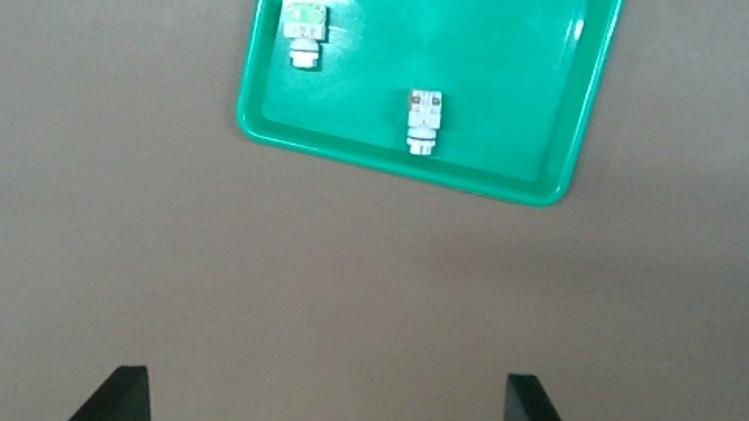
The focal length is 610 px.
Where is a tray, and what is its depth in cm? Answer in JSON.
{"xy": [487, 13], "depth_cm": 59.4}
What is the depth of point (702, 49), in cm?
59.0
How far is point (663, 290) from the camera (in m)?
0.639
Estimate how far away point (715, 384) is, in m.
0.658
